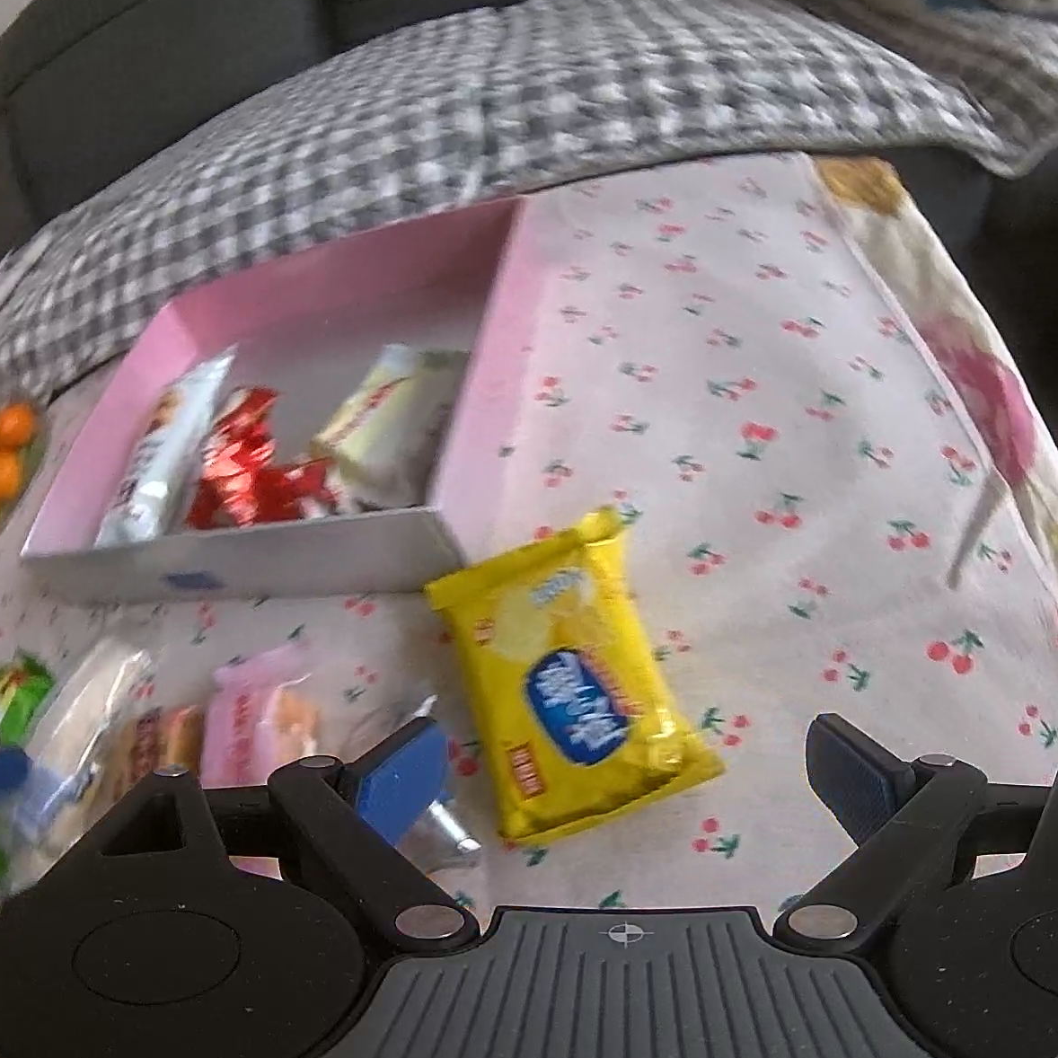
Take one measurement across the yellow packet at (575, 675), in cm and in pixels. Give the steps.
Physical size ~ 5.2 cm
Opposite edges: (475, 717), (649, 646)
Size in the image = sqrt((649 - 475)**2 + (717 - 646)**2) = 188 px
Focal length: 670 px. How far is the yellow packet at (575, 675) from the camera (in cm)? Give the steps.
Depth = focal length * physical size / size in the image = 670 * 5.2 / 188 = 18.5 cm
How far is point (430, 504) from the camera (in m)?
0.19
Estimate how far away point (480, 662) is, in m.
0.18
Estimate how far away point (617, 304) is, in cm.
29.4
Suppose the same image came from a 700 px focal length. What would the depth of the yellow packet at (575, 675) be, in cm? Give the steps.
Depth = focal length * physical size / size in the image = 700 * 5.2 / 188 = 19.4 cm
